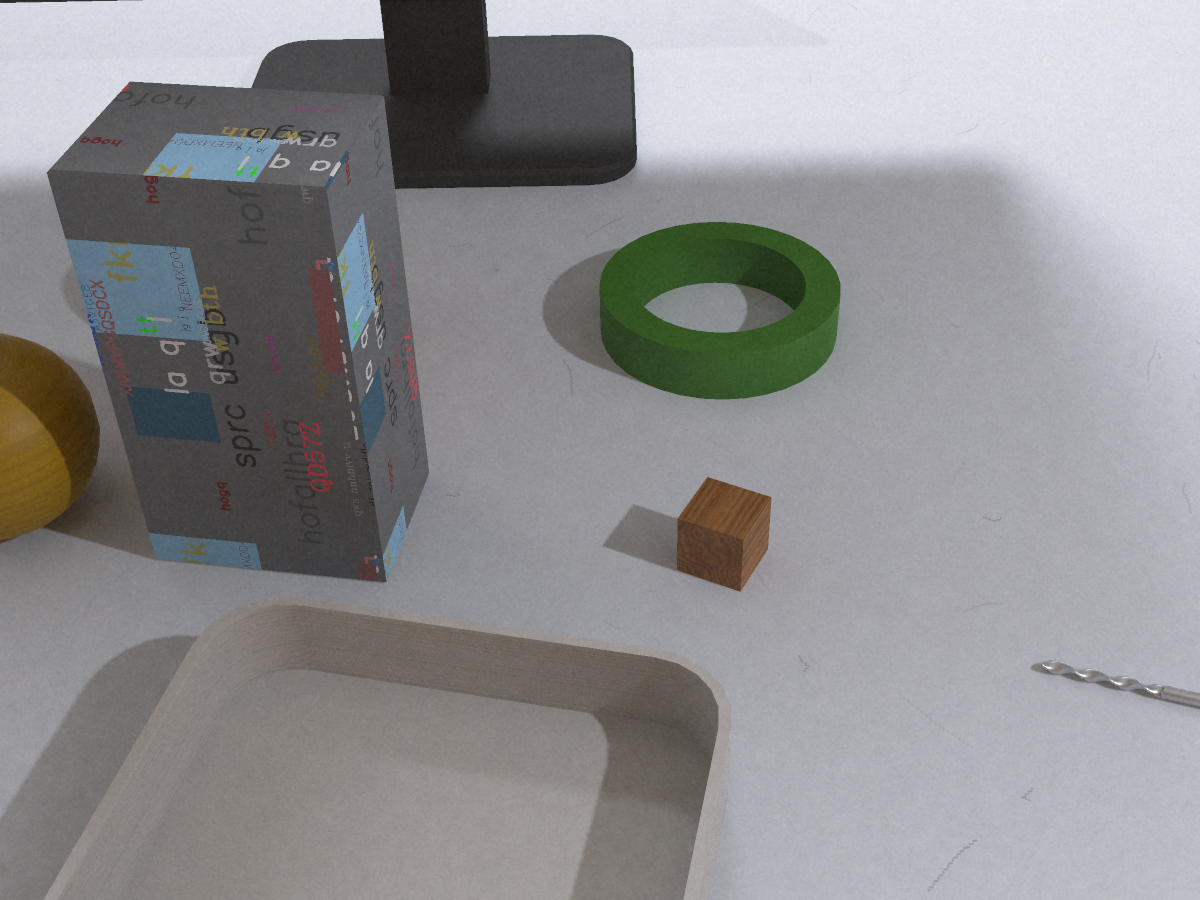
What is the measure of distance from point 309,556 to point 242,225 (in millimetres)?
140

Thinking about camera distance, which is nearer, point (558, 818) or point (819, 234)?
point (558, 818)

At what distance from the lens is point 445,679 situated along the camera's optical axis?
0.506 meters

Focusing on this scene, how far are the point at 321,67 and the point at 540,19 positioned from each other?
152 mm

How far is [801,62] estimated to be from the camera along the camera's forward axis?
892mm

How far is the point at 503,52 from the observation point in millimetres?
888

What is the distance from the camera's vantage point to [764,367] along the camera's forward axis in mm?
630

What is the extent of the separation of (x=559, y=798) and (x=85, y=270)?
0.228 metres

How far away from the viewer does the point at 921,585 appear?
1.800 feet

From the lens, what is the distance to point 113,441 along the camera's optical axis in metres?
0.624

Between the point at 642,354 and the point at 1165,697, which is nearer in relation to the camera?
the point at 1165,697

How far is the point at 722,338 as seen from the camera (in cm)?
63.1

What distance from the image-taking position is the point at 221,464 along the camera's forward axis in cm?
53.0

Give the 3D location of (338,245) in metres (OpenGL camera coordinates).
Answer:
(-0.081, 0.064, -0.467)

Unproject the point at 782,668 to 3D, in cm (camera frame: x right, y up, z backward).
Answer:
(6.3, -7.5, -51.9)

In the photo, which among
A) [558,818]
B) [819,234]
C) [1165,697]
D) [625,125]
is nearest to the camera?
[558,818]

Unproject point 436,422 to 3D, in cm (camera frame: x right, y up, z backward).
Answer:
(-6.9, 1.2, -63.0)

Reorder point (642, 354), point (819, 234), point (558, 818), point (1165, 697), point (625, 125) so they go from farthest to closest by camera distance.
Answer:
point (625, 125)
point (819, 234)
point (642, 354)
point (1165, 697)
point (558, 818)

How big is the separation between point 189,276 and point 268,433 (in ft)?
0.211

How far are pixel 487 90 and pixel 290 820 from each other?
49.3cm

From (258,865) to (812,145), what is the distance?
50.8 centimetres

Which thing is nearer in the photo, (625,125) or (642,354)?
(642,354)

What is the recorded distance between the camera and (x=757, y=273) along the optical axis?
0.698 metres
